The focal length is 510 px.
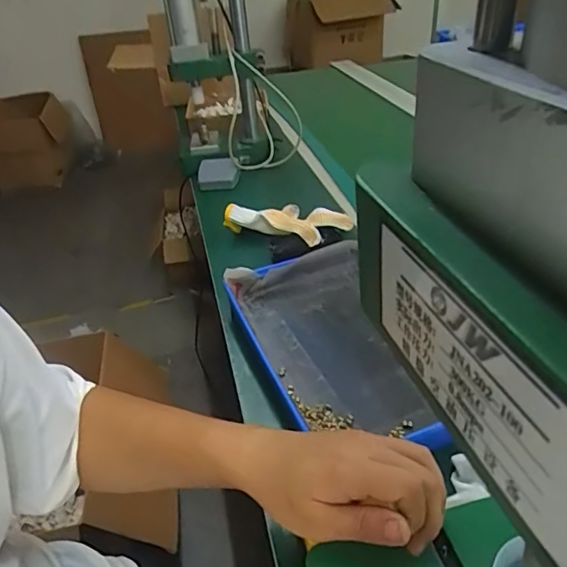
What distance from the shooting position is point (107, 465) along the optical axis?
1.405 feet

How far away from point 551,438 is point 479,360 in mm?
20

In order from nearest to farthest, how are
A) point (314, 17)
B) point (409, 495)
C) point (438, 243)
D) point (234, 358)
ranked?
1. point (438, 243)
2. point (409, 495)
3. point (234, 358)
4. point (314, 17)

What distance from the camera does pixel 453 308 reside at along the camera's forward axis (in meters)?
0.104

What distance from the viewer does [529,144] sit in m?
0.093

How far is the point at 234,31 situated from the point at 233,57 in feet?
0.279

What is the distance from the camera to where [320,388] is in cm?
53.9

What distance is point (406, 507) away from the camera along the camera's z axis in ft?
0.983

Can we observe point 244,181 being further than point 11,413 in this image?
Yes

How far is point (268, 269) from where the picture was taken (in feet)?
2.224

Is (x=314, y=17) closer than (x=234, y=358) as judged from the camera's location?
No

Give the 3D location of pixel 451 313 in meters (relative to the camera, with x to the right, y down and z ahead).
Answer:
(0.035, 0.006, 0.106)

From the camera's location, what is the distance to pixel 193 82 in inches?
39.71

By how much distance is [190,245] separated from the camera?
1845 millimetres

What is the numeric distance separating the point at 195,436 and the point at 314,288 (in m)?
0.328

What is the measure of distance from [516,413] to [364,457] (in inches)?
9.66

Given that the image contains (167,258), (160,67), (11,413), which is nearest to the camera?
(11,413)

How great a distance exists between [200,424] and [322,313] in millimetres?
273

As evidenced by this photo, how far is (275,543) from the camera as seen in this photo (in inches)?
16.24

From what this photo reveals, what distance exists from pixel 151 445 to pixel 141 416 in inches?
1.49

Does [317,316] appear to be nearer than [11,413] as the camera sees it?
No

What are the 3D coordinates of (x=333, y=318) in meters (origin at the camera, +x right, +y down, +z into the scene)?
(0.062, 0.044, 0.631)

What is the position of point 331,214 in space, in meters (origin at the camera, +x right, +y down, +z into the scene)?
(0.075, -0.109, 0.791)
